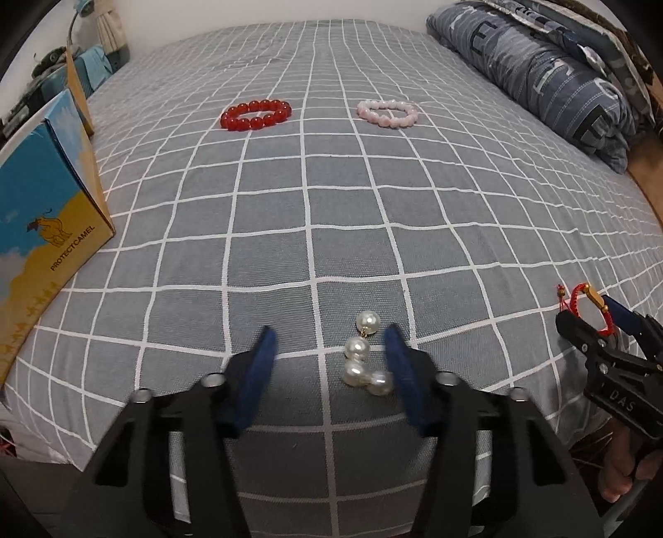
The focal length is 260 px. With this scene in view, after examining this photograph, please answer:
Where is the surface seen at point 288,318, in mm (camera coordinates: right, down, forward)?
(-20, 23, 121)

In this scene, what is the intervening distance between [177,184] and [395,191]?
0.172 metres

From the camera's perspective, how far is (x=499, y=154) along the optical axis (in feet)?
0.753

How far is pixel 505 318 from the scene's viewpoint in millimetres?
124

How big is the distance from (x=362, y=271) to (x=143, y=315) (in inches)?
5.12

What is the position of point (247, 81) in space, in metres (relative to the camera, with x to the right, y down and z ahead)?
(-0.142, -0.330, 0.332)

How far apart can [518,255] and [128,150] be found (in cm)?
40.8

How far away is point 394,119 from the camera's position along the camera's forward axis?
0.739ft

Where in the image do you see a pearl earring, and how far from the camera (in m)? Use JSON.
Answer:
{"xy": [356, 347], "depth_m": 0.109}

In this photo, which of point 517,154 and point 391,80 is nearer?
point 517,154

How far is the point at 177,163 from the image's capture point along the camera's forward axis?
18.7 cm

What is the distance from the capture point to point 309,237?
0.149m

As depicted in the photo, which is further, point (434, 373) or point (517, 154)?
point (517, 154)

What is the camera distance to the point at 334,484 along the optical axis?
8.1 centimetres

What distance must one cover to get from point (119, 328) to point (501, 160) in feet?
1.233

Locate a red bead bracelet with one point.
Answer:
(256, 115)

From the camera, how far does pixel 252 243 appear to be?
14.6 centimetres

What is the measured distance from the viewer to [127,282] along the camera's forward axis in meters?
0.130

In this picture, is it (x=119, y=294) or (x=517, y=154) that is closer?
(x=119, y=294)

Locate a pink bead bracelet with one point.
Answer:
(388, 113)
